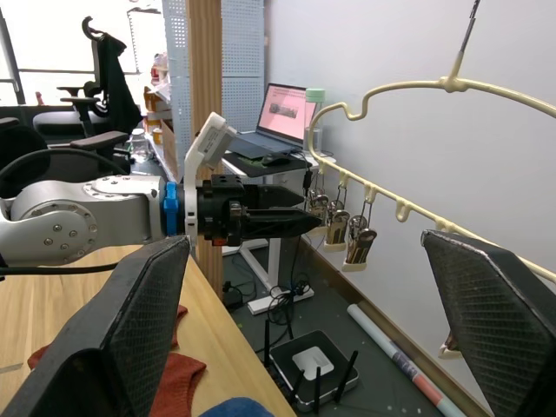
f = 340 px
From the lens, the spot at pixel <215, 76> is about 46.4 centimetres away.
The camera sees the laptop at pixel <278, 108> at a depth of 143.9 centimetres.
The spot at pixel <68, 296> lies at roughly 48.3 centimetres from the camera.
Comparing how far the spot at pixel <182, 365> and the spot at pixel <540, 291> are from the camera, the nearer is the spot at pixel <540, 291>.
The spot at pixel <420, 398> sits 115.3 centimetres from the camera.
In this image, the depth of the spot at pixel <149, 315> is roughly 7.3 centimetres.
